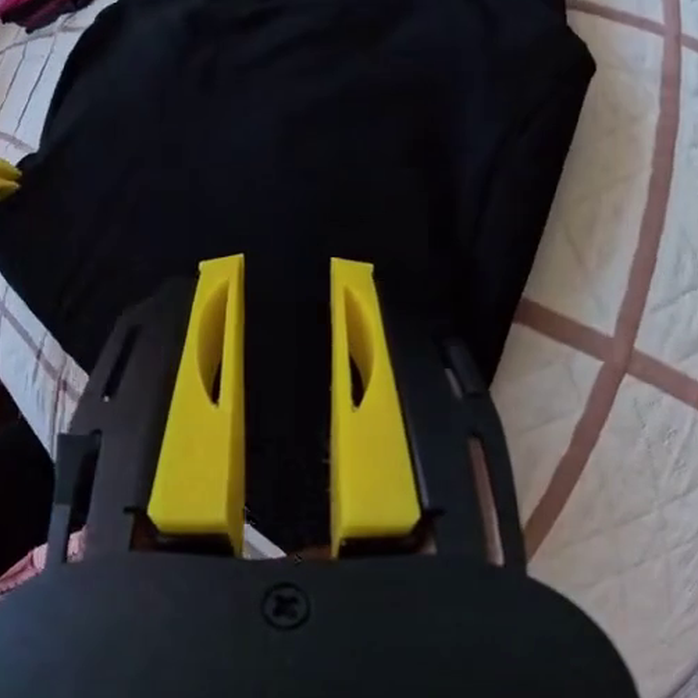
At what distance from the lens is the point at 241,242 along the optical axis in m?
0.20

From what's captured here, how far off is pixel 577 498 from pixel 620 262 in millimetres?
106

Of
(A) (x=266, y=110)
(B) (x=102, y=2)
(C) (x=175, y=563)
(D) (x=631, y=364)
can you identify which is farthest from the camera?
(B) (x=102, y=2)

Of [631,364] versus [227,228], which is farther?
[227,228]

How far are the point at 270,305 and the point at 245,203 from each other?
0.206ft

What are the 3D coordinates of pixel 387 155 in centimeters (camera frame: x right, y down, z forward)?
(2.1, -9.7, 18.1)

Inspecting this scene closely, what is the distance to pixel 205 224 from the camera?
21.3 centimetres

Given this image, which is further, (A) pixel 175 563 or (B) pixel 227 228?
(B) pixel 227 228

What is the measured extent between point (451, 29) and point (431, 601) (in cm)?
23.7

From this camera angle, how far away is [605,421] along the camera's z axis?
153 millimetres

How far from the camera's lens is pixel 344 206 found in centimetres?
18.6

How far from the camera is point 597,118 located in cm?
15.2

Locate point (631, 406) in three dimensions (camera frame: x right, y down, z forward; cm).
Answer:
(12.7, 2.7, 15.0)

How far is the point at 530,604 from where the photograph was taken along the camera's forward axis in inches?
1.99

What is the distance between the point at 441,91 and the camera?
17.0cm

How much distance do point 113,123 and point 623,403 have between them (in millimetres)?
388

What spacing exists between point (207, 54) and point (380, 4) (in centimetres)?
12.9

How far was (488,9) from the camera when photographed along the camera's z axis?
153 mm

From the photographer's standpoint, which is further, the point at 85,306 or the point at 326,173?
the point at 85,306

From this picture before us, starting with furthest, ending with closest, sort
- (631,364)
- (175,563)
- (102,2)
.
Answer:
(102,2), (631,364), (175,563)

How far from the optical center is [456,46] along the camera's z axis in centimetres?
16.2

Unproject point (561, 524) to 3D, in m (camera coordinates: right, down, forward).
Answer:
(0.098, 0.080, 0.157)

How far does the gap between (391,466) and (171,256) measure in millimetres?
206
